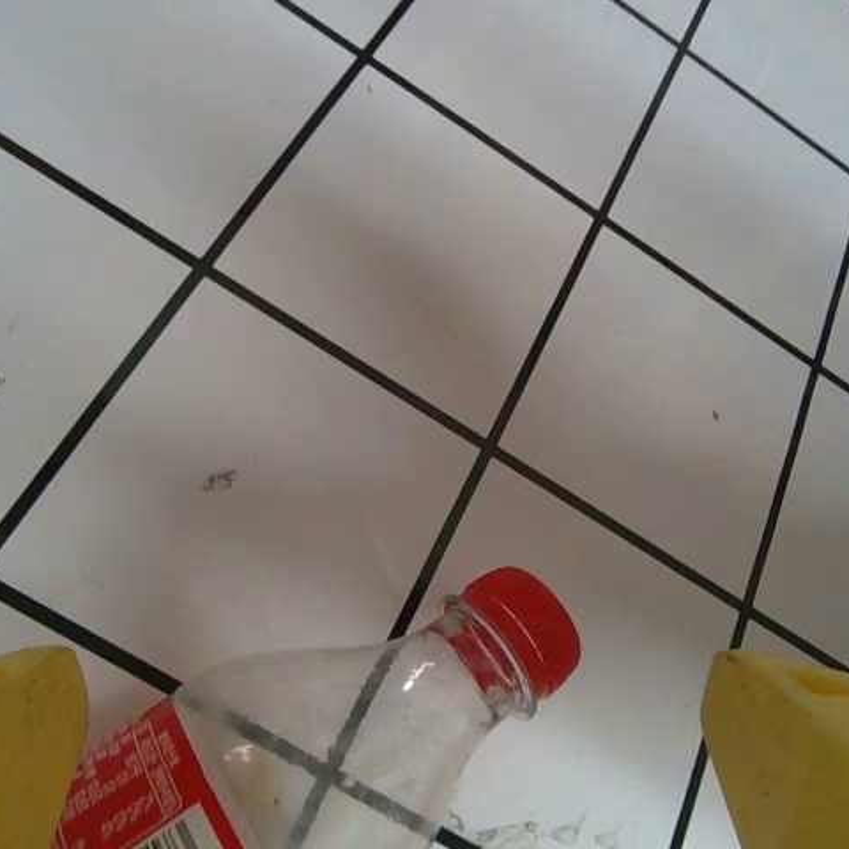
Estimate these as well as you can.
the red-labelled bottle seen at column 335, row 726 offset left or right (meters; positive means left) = 0.014
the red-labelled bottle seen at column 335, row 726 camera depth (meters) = 0.179
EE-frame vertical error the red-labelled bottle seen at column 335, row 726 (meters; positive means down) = 0.075
